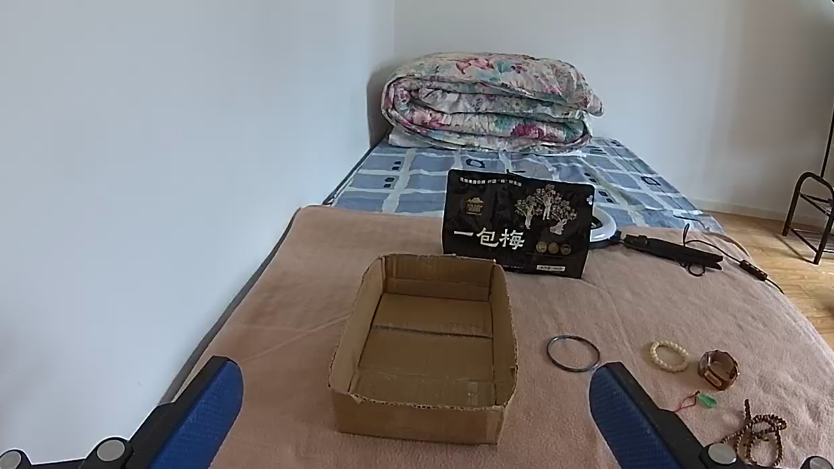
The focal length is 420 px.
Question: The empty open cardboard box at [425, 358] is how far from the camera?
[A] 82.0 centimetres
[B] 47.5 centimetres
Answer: B

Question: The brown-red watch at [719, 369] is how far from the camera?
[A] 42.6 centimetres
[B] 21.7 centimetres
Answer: A

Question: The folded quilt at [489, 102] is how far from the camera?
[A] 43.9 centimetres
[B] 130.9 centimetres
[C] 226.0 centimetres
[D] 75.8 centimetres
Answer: B

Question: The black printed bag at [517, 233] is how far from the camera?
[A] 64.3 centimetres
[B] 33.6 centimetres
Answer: A

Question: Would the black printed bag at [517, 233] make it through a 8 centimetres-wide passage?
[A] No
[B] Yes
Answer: A

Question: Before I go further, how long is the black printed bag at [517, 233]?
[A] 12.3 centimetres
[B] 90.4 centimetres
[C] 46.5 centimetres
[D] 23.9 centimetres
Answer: D

